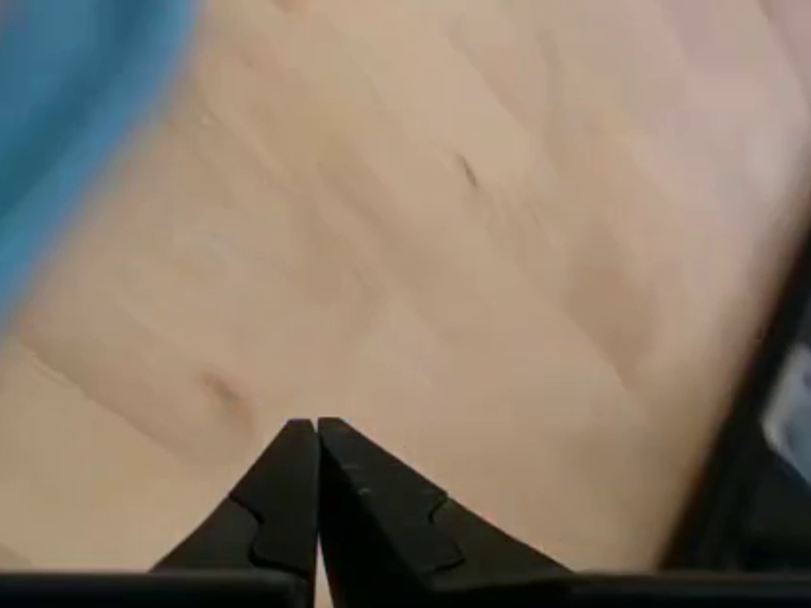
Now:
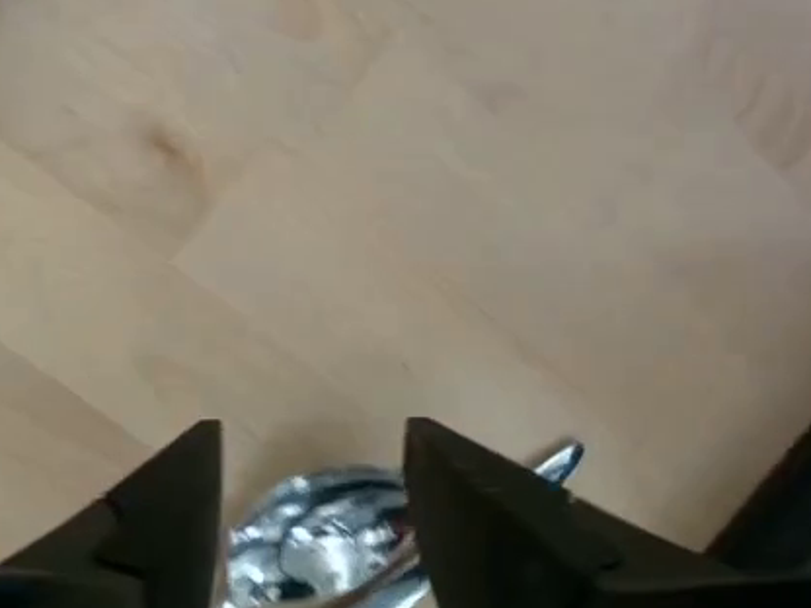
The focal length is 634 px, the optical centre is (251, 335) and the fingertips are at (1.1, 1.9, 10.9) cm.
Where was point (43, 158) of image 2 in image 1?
[117, 408]
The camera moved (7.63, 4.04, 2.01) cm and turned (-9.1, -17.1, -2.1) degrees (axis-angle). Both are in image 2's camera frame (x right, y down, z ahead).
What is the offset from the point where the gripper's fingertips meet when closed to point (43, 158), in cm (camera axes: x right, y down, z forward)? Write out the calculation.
Same point in image 1: (117, 408)
Lens distortion: small
Corrected for the turn = (117, 408) rotated by (9.1, 17.1, 2.1) degrees = (308, 304)
Disparity in x = 308 − 43 = 265 px
Pixels from centre = 308 − 251 = 57 px
Depth = (focal length × move right − pixels from centre × move ahead) / disparity = (634 × 7.63 − 57 × 2.01) / 265 = (4837.42 − 114.57) / 265 = 4722.85 / 265 = 17.8 cm
Right of the camera = (x − centre x) × depth / focal length = (43 − 251) × 17.8 / 634 = -5.8 cm
Down from the camera = (y − centre y) × depth / focal length = (158 − 335) × 17.8 / 634 = -5.0 cm
Offset = (right, down, depth) − fingertips = (-5.8, -5.0, 17.8) − (1.1, 1.9, 10.9) = (-6.9, -6.9, 6.9) cm
Between the fingers? no
